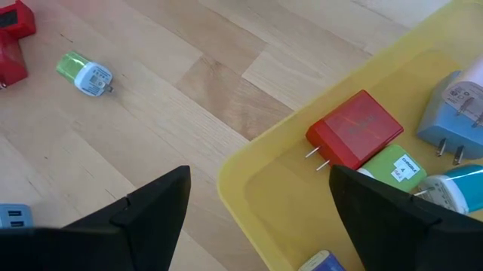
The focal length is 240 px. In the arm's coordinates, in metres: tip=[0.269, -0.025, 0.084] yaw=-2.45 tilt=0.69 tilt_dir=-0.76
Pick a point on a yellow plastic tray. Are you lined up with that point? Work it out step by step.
Yellow plastic tray: pixel (249, 177)
Spot straight below the gripper: (266, 195)
Offset right in the picture ≈ -0.014 m
Offset up in the picture ≈ 0.014 m
Picture right, in the arm's axes = (cos(yaw), sin(yaw)) = (cos(-2.45), sin(-2.45)) = (-0.770, -0.638)
Picture up, in the arm's axes = (-sin(yaw), cos(yaw)) = (0.638, -0.770)
Move = offset right * picture right + offset up * picture up = -0.014 * (-0.770, -0.638) + 0.014 * (0.638, -0.770) = (0.020, -0.002) m
Target = tip + move = (0.269, -0.025) + (0.020, -0.002) = (0.289, -0.027) m
Distance to move = sqrt(0.020^2 + (-0.002)^2) = 0.02010 m
Lined up (within 0.02 m)? 0.02010 >= 0.02, so no
